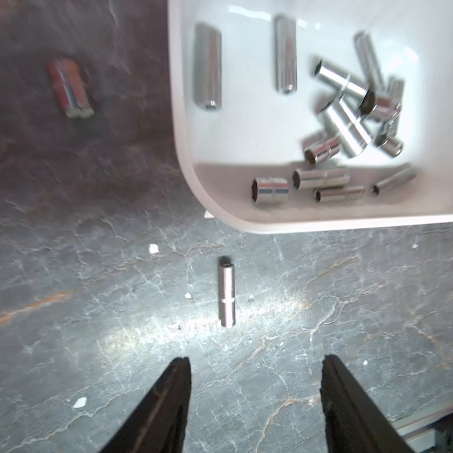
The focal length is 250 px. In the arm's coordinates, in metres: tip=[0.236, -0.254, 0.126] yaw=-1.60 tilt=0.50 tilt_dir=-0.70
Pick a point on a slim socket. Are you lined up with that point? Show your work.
Slim socket: at (307, 178)
Going straight down, the gripper lands at: (208, 279)
Error right in the picture ~ 0.077 m
Error up in the picture ~ 0.075 m
Picture right, in the arm's axes = (cos(yaw), sin(yaw)) = (cos(-1.60), sin(-1.60)) = (-0.029, -1.000)
Picture up, in the arm's axes = (-sin(yaw), cos(yaw)) = (1.000, -0.029)
Move = error right * picture right + error up * picture up = 0.077 * (-0.029, -1.000) + 0.075 * (1.000, -0.029) = (0.073, -0.079) m
Target = tip + move = (0.236, -0.254) + (0.073, -0.079) = (0.309, -0.333) m
Length of the move = sqrt(0.073**2 + (-0.079)**2) = 0.108 m
Lined up (within 0.02 m)? 0.108 >= 0.02, so no
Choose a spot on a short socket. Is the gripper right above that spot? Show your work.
Short socket: at (327, 147)
Going straight down, the gripper lands at: (208, 279)
Error right in the picture ~ 0.094 m
Error up in the picture ~ 0.100 m
Picture right, in the arm's axes = (cos(yaw), sin(yaw)) = (cos(-1.60), sin(-1.60)) = (-0.029, -1.000)
Picture up, in the arm's axes = (-sin(yaw), cos(yaw)) = (1.000, -0.029)
Move = error right * picture right + error up * picture up = 0.094 * (-0.029, -1.000) + 0.100 * (1.000, -0.029) = (0.097, -0.097) m
Target = tip + move = (0.236, -0.254) + (0.097, -0.097) = (0.333, -0.351) m
Length of the move = sqrt(0.097**2 + (-0.097)**2) = 0.137 m
Lined up (within 0.02 m)? 0.137 >= 0.02, so no
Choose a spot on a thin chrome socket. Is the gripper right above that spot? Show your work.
Thin chrome socket: at (208, 38)
Going straight down, the gripper lands at: (208, 279)
Error right in the picture ~ 0.001 m
Error up in the picture ~ 0.165 m
Picture right, in the arm's axes = (cos(yaw), sin(yaw)) = (cos(-1.60), sin(-1.60)) = (-0.029, -1.000)
Picture up, in the arm's axes = (-sin(yaw), cos(yaw)) = (1.000, -0.029)
Move = error right * picture right + error up * picture up = 0.001 * (-0.029, -1.000) + 0.165 * (1.000, -0.029) = (0.165, -0.006) m
Target = tip + move = (0.236, -0.254) + (0.165, -0.006) = (0.401, -0.260) m
Length of the move = sqrt(0.165**2 + (-0.006)**2) = 0.165 m
Lined up (within 0.02 m)? 0.165 >= 0.02, so no
